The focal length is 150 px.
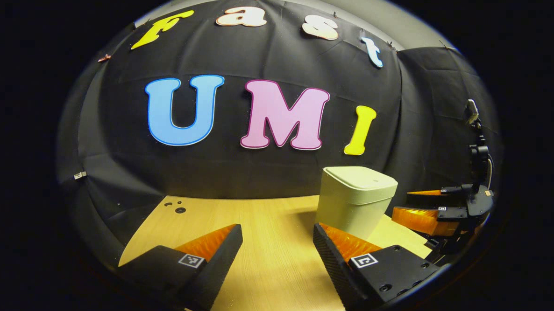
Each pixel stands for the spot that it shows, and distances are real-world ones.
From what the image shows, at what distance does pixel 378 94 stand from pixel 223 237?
3.234ft

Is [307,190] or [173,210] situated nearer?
[173,210]

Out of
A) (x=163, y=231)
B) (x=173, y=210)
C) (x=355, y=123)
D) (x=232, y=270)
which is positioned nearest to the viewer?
(x=232, y=270)

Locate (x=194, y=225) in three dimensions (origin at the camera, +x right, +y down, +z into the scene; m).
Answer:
(-0.328, 0.314, 0.463)

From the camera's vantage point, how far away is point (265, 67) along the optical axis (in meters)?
0.488

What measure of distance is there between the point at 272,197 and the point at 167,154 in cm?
55.2

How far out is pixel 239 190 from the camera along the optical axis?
0.668 metres

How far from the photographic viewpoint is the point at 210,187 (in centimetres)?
62.9

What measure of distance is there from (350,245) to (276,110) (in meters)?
0.554

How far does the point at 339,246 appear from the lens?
87 mm

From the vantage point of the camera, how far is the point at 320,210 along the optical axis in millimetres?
482

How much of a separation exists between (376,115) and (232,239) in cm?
93.5

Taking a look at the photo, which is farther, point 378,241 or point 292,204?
point 292,204

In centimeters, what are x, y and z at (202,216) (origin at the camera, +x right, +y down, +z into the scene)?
(-32.0, 29.6, 53.8)

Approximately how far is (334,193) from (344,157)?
0.416 metres

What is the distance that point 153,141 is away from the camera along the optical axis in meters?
0.469

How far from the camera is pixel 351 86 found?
0.607 m

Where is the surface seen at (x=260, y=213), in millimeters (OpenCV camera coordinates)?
(-73, 291, 614)

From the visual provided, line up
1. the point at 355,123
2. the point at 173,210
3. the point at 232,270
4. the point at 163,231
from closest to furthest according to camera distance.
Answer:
the point at 232,270, the point at 163,231, the point at 173,210, the point at 355,123

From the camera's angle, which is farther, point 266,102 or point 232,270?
point 266,102

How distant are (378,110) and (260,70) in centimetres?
69.3

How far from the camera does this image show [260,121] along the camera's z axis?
56.4 cm

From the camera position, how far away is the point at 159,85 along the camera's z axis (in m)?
0.383
